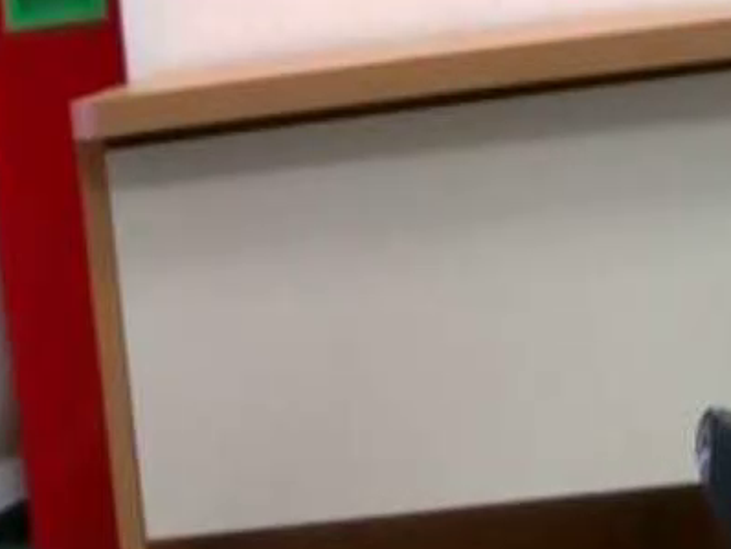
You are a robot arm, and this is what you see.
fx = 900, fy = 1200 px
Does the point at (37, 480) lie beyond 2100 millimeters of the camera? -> No
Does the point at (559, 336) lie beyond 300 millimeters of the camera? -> Yes
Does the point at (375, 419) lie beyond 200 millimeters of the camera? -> Yes
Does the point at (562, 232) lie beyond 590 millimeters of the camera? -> No
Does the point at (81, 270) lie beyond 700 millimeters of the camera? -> Yes
